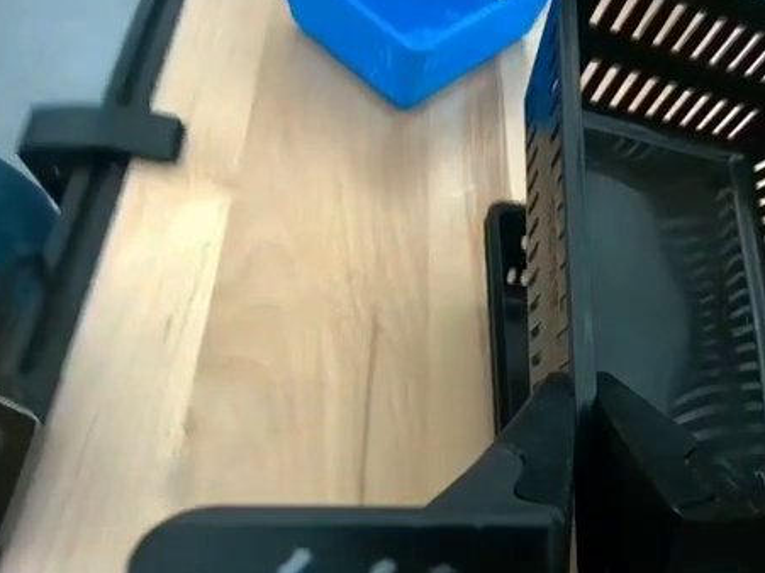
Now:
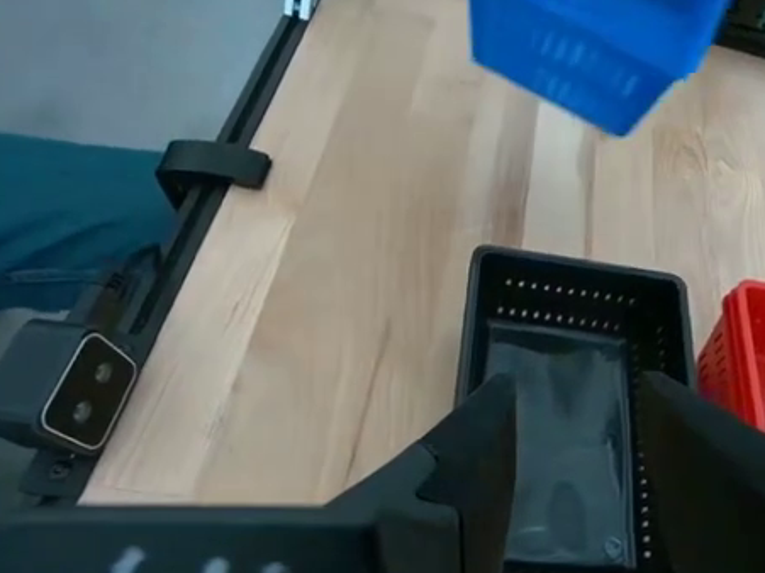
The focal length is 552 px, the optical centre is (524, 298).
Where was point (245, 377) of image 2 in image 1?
[199, 411]
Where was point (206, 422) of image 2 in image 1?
[156, 480]
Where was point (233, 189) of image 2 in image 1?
[135, 166]
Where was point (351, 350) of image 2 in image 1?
[335, 356]
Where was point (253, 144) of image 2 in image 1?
[156, 105]
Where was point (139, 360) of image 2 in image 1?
[40, 410]
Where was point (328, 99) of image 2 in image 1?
[244, 44]
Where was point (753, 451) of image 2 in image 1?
on the gripper
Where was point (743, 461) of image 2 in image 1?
on the gripper
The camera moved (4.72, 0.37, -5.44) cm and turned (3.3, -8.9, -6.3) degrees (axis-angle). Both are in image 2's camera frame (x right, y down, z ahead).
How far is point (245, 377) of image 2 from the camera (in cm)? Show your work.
Match in image 1: (199, 411)
Lens distortion: small
Without the rotation = (199, 411) rotated by (-3.3, 8.9, 6.3) degrees = (292, 405)
Shift in x = 292 - 245 = 47 px
Pixels from centre = 292 - 524 = -232 px
Depth = (focal length · move right - pixels from centre · move ahead) / shift = (552 · 4.72 - (-232) · (-5.44)) / 47 = (2605.44 - 1262.08) / 47 = 1343.36 / 47 = 28.6 cm
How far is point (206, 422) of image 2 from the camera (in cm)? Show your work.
Match in image 1: (156, 480)
Lens distortion: small
Without the rotation = (156, 480) rotated by (-3.3, 8.9, 6.3) degrees = (246, 464)
Shift in y = 464 - 422 = 42 px
Pixels from centre = 464 - 298 = 166 px
Depth = (focal length · move down - pixels from centre · move ahead) / shift = (552 · 0.37 - 166 · (-5.44)) / 42 = (204.24 - (-903.04)) / 42 = 1107.28 / 42 = 26.4 cm
